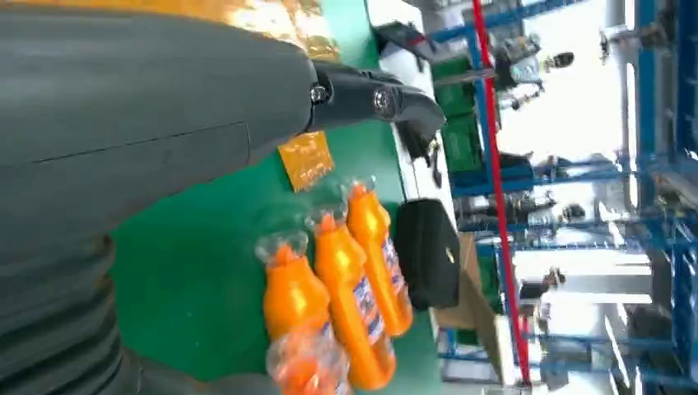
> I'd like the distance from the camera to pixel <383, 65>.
Around 874 millimetres
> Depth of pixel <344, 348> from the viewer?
Around 504 millimetres
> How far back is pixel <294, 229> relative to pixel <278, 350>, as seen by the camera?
Around 124 millimetres
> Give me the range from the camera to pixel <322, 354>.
Around 390 millimetres
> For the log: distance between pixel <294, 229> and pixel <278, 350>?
Around 171 millimetres
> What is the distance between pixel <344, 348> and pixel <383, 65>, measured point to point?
Around 666 millimetres
